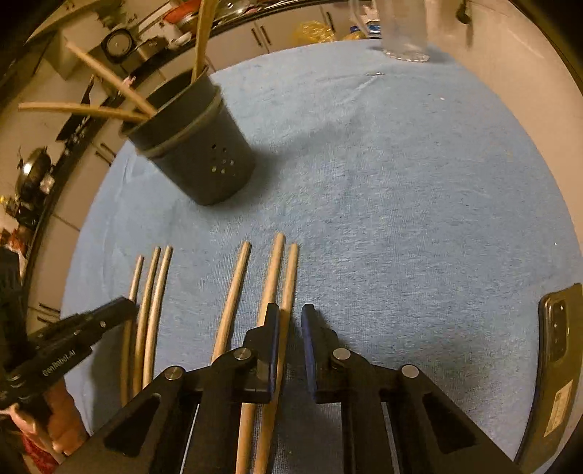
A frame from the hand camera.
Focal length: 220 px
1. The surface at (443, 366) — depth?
The distance from the camera to the surface at (443, 366) is 9.1 centimetres.
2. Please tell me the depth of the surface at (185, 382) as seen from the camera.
Measured from the camera, the surface at (185, 382) is 6.3 centimetres away.
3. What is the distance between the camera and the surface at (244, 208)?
From where the picture was taken, the surface at (244, 208) is about 17.2 centimetres away.
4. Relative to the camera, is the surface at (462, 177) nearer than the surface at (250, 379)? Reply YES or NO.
NO
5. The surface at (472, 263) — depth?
The surface at (472, 263) is at a depth of 10.5 centimetres.
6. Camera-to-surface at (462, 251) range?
The surface at (462, 251) appears at a camera distance of 11.0 centimetres.
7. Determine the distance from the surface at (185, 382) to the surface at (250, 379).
Straight-line distance, the surface at (185, 382) to the surface at (250, 379): 2.4 centimetres.
